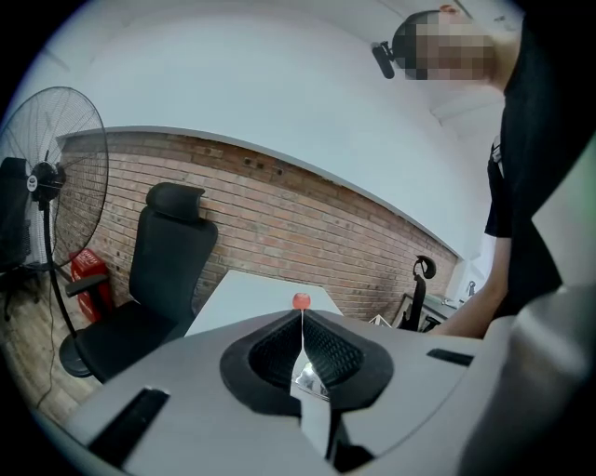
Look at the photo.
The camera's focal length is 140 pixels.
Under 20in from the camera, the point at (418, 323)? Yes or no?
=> no
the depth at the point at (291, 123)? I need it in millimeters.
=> 613mm
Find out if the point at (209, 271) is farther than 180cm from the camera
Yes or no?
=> no
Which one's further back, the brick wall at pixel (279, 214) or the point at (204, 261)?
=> the brick wall at pixel (279, 214)
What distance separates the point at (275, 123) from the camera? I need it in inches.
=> 23.4in
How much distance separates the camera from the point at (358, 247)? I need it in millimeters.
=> 1000mm
